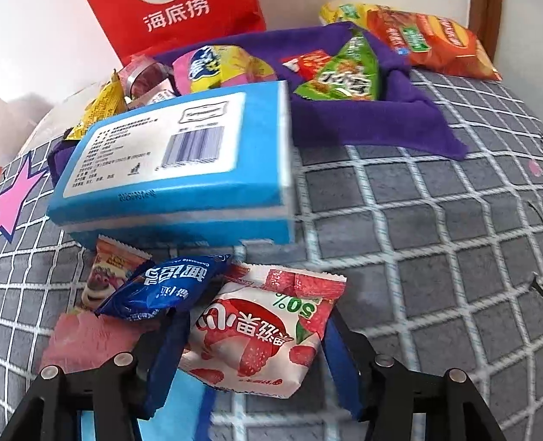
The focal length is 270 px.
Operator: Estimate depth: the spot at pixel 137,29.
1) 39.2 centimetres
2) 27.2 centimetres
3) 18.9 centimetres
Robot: 2)
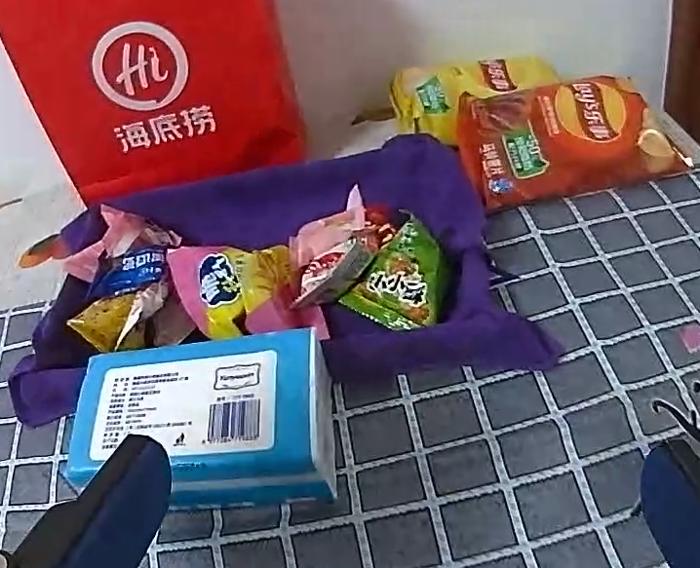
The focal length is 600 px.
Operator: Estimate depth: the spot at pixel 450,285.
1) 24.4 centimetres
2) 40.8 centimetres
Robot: 2)
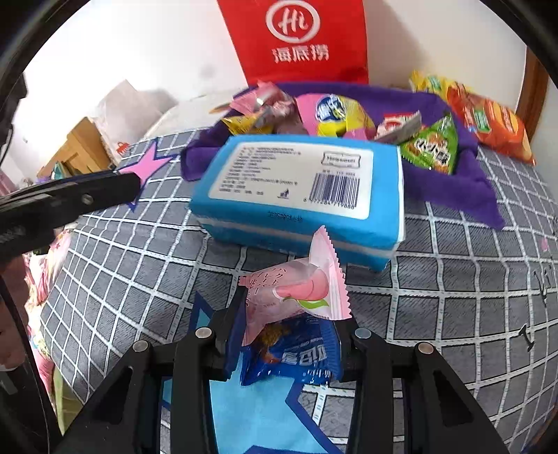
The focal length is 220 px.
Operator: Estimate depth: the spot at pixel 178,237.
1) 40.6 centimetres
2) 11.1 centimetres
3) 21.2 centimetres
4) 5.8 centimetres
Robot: 3)
